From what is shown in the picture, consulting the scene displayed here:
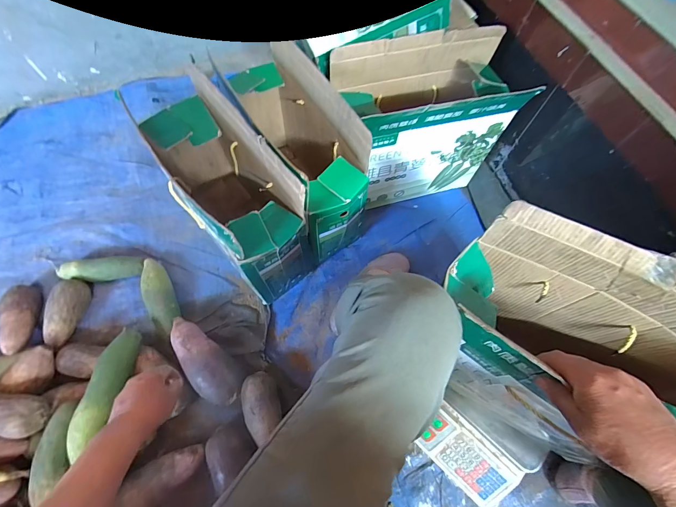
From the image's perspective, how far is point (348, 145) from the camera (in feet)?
1.98

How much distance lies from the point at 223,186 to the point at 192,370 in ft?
1.45

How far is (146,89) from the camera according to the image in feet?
3.14

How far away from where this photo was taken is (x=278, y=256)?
0.59 metres

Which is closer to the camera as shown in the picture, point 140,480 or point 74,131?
point 140,480

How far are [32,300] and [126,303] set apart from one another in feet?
0.57

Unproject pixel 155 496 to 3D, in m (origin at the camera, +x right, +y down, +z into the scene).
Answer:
(-0.316, 0.420, 0.580)

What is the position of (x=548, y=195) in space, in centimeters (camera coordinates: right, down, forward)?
(53.4, -14.6, 85.3)

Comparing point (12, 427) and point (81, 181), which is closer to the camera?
point (12, 427)

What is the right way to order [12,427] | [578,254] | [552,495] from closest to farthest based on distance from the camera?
[578,254], [12,427], [552,495]

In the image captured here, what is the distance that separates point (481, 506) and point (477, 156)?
70.4 centimetres

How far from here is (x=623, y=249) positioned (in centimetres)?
35.5

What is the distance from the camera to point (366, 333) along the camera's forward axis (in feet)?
1.05

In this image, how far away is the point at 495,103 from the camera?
58.5 cm

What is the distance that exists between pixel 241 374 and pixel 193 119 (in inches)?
19.85

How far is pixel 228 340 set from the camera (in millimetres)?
713

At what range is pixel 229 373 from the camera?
2.160ft

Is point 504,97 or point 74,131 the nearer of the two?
point 504,97

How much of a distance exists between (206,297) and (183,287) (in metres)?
0.06

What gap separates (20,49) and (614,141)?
1293 millimetres

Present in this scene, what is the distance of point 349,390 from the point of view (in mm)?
300

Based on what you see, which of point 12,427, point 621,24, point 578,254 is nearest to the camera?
point 578,254

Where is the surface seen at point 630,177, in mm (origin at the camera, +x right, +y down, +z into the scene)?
(469, -121, 536)
